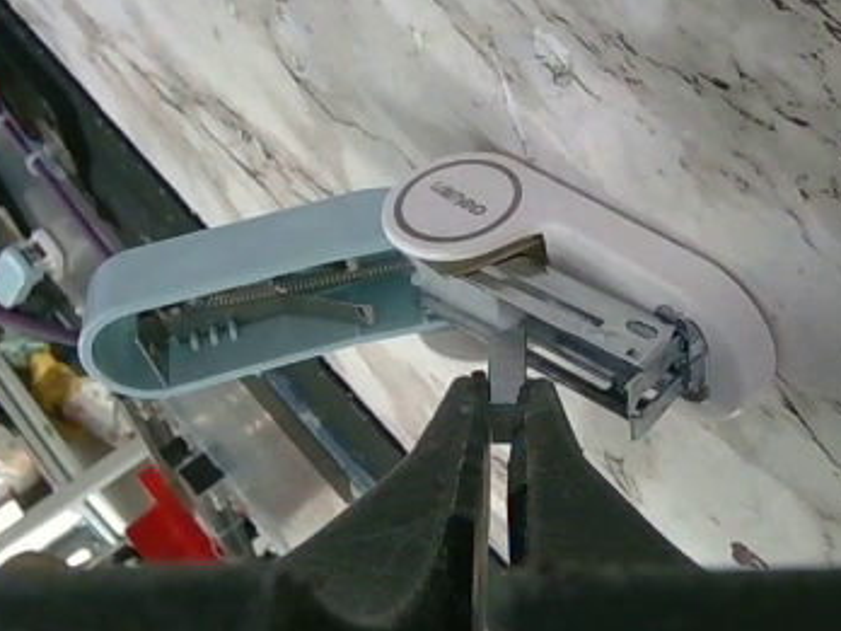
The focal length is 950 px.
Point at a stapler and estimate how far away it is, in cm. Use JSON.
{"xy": [586, 300], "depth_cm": 14.5}
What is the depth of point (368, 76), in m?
0.184
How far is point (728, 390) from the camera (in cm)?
14.2
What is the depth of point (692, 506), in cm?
18.8
